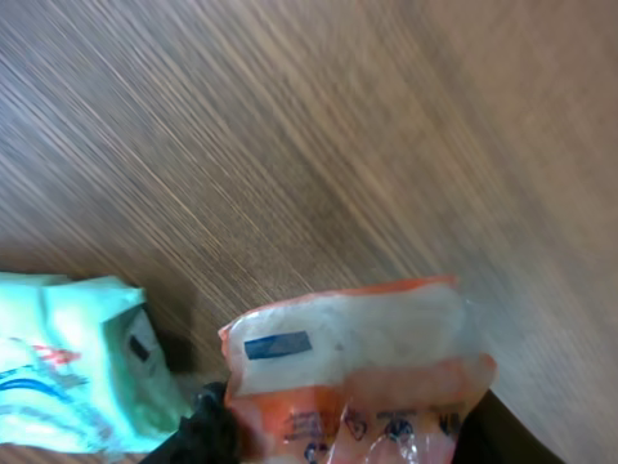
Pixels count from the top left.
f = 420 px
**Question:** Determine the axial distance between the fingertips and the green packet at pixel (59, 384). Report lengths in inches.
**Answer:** The green packet at pixel (59, 384) is 1.1 in ahead.

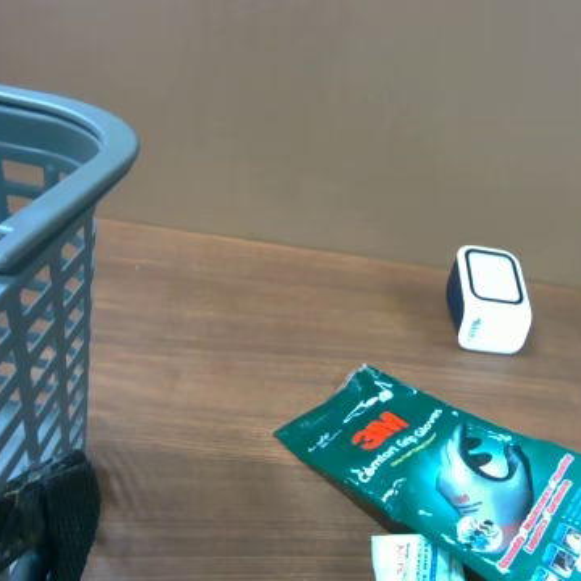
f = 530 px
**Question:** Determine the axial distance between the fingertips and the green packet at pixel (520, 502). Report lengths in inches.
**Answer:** The green packet at pixel (520, 502) is 8.4 in ahead.

